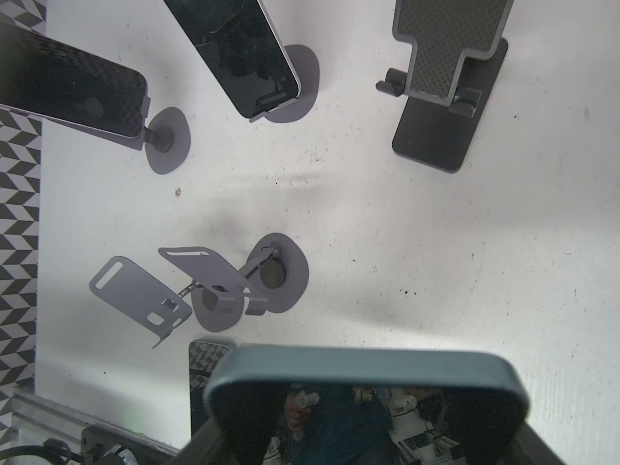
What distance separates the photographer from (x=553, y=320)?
18.8cm

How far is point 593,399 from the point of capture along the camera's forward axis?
6.75 inches

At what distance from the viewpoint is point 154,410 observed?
388mm

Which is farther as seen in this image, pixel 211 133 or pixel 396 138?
pixel 211 133

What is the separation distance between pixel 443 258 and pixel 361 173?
4.53 inches

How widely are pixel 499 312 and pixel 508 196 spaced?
9.7cm

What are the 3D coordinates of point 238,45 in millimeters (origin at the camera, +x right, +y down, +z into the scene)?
(-58, -148, 240)

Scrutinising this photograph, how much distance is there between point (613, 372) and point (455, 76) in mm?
246

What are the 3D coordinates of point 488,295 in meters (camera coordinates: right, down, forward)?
(0.161, 0.053, 0.211)

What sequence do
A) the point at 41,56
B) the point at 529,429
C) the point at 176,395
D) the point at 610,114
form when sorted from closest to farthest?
1. the point at 529,429
2. the point at 610,114
3. the point at 41,56
4. the point at 176,395

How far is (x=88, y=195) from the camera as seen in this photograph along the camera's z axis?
47.4 centimetres

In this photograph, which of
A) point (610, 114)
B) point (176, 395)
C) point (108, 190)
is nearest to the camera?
point (610, 114)

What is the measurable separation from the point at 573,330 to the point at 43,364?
754mm

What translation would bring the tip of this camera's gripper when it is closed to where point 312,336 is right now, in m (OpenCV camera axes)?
(-0.010, 0.054, 0.193)

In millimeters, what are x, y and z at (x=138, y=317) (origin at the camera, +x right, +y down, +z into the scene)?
(-172, 82, 294)

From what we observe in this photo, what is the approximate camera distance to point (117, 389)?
42.4 cm

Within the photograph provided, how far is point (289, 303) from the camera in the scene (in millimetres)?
299

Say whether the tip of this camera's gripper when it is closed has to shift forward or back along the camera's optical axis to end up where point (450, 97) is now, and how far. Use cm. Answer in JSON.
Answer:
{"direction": "forward", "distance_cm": 7.1}

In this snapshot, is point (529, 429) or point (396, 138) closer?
point (529, 429)

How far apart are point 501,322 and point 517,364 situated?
35mm

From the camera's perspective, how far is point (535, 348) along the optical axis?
19.2 centimetres

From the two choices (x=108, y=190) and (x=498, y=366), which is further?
(x=108, y=190)

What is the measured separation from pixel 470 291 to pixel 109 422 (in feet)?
1.754

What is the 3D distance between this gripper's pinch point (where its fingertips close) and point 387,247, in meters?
0.178

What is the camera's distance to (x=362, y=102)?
0.275m

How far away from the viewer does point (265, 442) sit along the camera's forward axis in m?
0.069

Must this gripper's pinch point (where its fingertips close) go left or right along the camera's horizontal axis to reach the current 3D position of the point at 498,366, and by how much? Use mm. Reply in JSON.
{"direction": "right", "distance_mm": 29}
